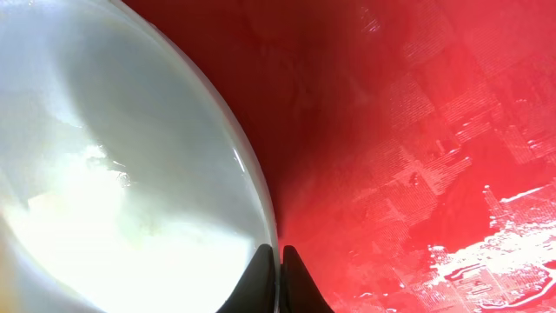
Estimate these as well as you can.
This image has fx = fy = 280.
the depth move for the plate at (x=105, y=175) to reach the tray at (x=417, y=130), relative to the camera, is closer
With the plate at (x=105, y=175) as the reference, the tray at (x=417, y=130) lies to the right in the picture.
